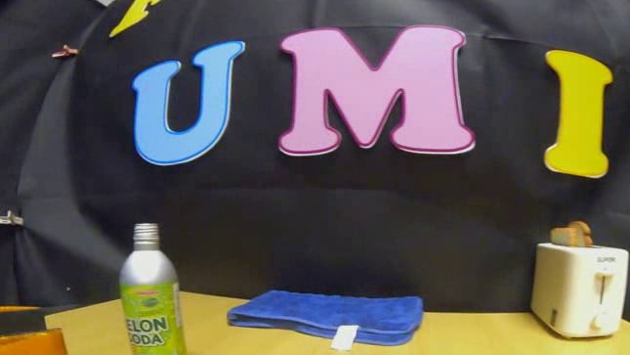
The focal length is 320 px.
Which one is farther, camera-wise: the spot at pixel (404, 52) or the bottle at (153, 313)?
the spot at pixel (404, 52)

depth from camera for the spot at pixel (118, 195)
around 83.1 centimeters

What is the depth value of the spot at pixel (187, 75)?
around 77.1 centimeters

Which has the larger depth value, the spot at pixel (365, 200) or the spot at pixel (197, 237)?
the spot at pixel (197, 237)

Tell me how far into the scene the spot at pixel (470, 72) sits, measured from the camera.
around 57.4 centimeters

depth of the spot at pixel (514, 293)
around 54.0 centimeters

